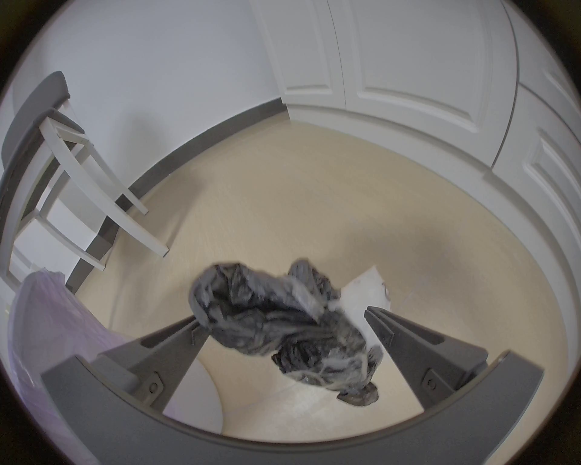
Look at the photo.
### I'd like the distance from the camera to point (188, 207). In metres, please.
Roughly 0.425 metres.

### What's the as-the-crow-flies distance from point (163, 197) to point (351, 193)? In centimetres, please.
Roughly 70.3 centimetres.

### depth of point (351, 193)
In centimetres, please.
Roughly 29.8 centimetres.

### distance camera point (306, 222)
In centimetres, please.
Roughly 28.2 centimetres.

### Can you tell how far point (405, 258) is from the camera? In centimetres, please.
Roughly 19.8 centimetres.

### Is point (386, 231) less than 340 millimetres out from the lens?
Yes.

